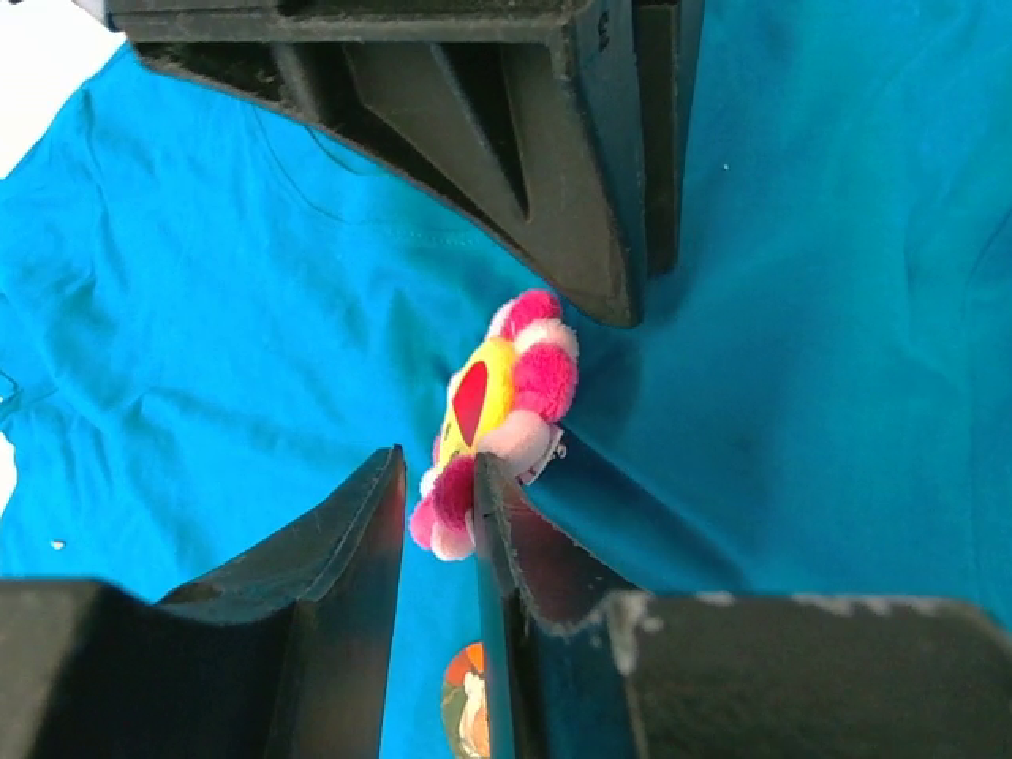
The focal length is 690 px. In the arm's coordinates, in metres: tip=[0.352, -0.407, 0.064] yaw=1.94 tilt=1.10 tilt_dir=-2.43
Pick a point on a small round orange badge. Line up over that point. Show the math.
Small round orange badge: at (462, 687)
Where the gripper would land: (442, 465)
Offset right in the image: about -0.022 m (measured parallel to the ground, though from here the point appears right of the landing spot)
Offset up in the image: about -0.062 m
Image right, in the arm's axes = (cos(yaw), sin(yaw)) = (cos(1.94), sin(1.94)) = (-0.361, 0.933)
Image up, in the arm's axes = (-sin(yaw), cos(yaw)) = (-0.933, -0.361)
Move = offset right * image right + offset up * image up = -0.022 * (-0.361, 0.933) + (-0.062) * (-0.933, -0.361) = (0.066, 0.002) m
Goal = tip + move = (0.352, -0.407) + (0.066, 0.002) = (0.418, -0.405) m
Length of the move = sqrt(0.066^2 + 0.002^2) = 0.066 m
Lined up already (within 0.02 m)? 0.066 >= 0.02, so no
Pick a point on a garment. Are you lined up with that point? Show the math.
Garment: at (853, 419)
Where the gripper would land: (442, 465)
Offset right in the image: about 0.077 m
Offset up in the image: about 0.010 m
Image right, in the arm's axes = (cos(yaw), sin(yaw)) = (cos(1.94), sin(1.94)) = (-0.361, 0.933)
Image up, in the arm's axes = (-sin(yaw), cos(yaw)) = (-0.933, -0.361)
Move = offset right * image right + offset up * image up = 0.077 * (-0.361, 0.933) + 0.010 * (-0.933, -0.361) = (-0.037, 0.068) m
Goal = tip + move = (0.352, -0.407) + (-0.037, 0.068) = (0.315, -0.339) m
Length of the move = sqrt((-0.037)^2 + 0.068^2) = 0.077 m
Lined up (within 0.02 m)? 0.077 >= 0.02, so no
